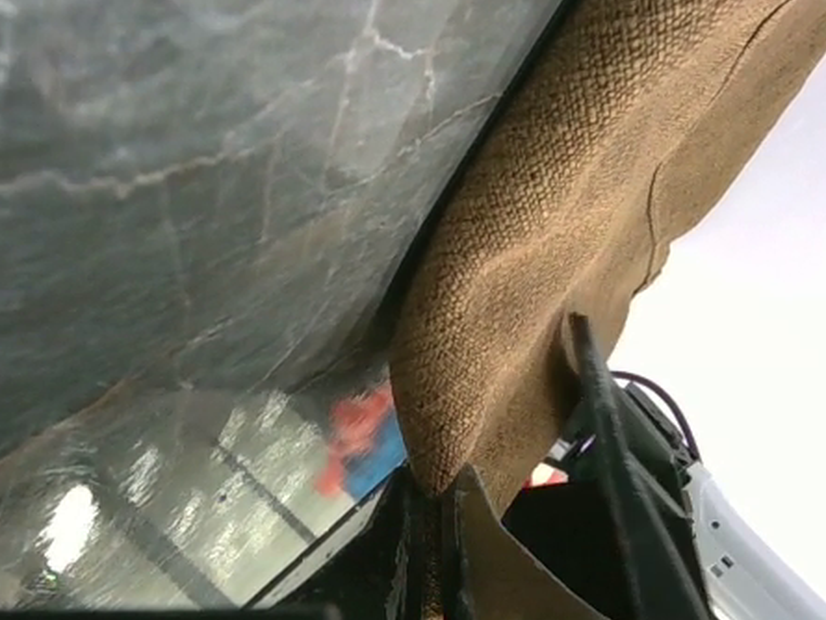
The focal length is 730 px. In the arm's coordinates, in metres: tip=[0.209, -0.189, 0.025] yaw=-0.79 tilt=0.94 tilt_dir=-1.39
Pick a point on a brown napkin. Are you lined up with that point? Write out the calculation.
Brown napkin: pixel (695, 36)
Going straight down, the gripper lands at: (351, 399)
Error right in the image ≈ 0.061 m
Error up in the image ≈ 0.067 m
Image right, in the arm's axes = (cos(yaw), sin(yaw)) = (cos(-0.79), sin(-0.79)) = (0.704, -0.710)
Image up, in the arm's axes = (-sin(yaw), cos(yaw)) = (0.710, 0.704)
Move = error right * image right + error up * image up = 0.061 * (0.704, -0.710) + 0.067 * (0.710, 0.704) = (0.091, 0.004) m
Goal = tip + move = (0.209, -0.189) + (0.091, 0.004) = (0.300, -0.185) m
Distance to move = sqrt(0.091^2 + 0.004^2) = 0.091 m
Lined up (within 0.02 m)? 0.091 >= 0.02, so no
